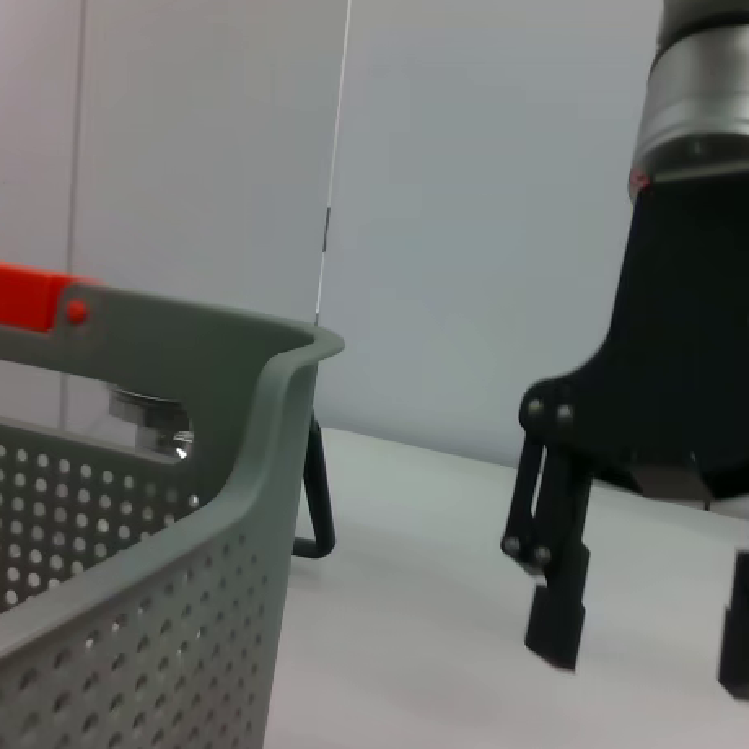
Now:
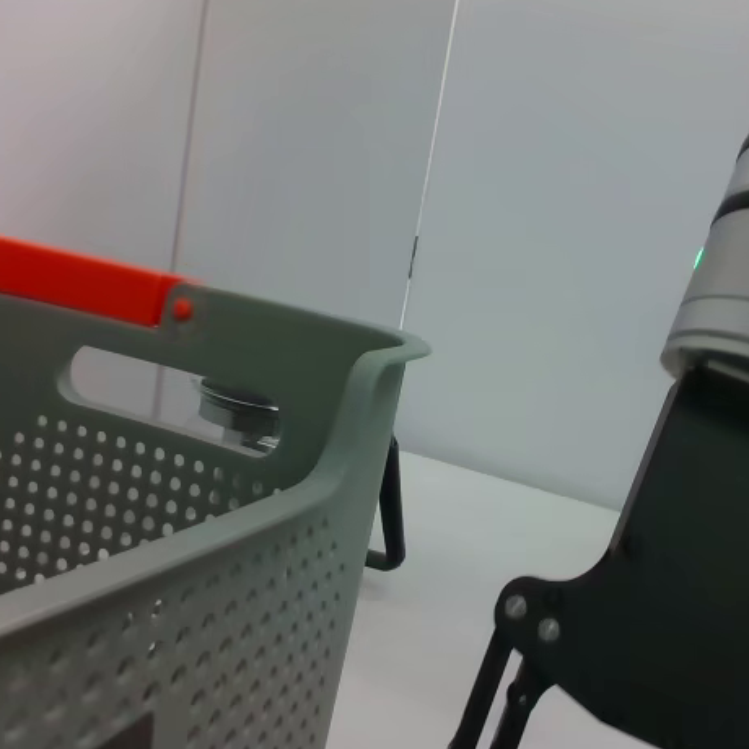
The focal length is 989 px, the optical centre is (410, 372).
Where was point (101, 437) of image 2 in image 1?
[0, 451]
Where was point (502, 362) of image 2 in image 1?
[422, 332]
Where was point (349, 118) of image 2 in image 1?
[249, 88]
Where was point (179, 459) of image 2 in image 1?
[86, 470]
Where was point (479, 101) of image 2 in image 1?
[383, 67]
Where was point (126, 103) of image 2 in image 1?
[5, 88]
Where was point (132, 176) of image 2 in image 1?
[18, 165]
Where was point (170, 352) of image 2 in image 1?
[68, 358]
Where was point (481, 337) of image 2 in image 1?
[399, 309]
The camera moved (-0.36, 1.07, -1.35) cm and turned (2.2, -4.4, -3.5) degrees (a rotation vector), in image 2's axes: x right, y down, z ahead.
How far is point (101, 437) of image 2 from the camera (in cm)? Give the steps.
In image 1: (0, 451)
Lens distortion: small
With the camera's turn undone = (0, 451) rotated by (-2.2, 4.4, 3.5) degrees = (80, 464)
Shift in y = 464 - 437 = 27 px
Pixels from centre = 464 - 372 = 92 px
Depth = (focal length * move down - pixels from centre * move ahead) / shift = (989 * 1.07 - 92 * (-1.35)) / 27 = (1058.23 - (-124.2)) / 27 = 1182.43 / 27 = 43.8 cm
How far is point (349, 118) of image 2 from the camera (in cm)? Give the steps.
In image 1: (249, 88)
Lens distortion: small
With the camera's turn undone = (249, 88) rotated by (-2.2, 4.4, 3.5) degrees = (343, 124)
Shift in x = 343 - 349 = -6 px, too small to triangulate
Estimated depth: about 97.4 cm
